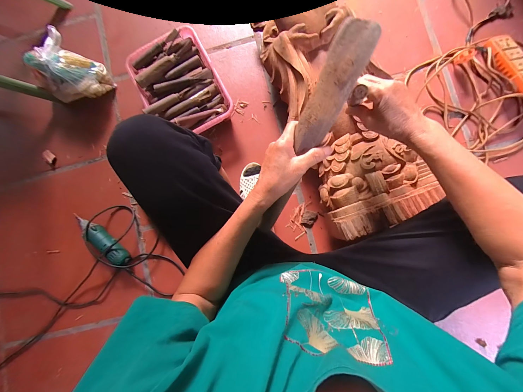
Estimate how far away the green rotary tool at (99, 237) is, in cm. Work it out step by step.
Opposite edges: (74, 215), (126, 265)
Actual size parallel to the image plane ≈ 21.3 cm
Size in the image = √((126 − 74)² + (265 − 215)²) = 72 px
Focal length ≈ 220 px
Distance from the camera = focal length × actual size ÷ size in the image = 220 × 21.3 ÷ 72 = 65.1 cm
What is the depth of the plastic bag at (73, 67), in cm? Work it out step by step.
Opposite edges: (34, 47), (99, 96)
Actual size parallel to the image plane ≈ 25.5 cm
Size in the image = √((99 − 34)² + (96 − 47)²) = 81 px
Distance from the camera = focal length × actual size ÷ size in the image = 220 × 25.5 ÷ 81 = 69.3 cm
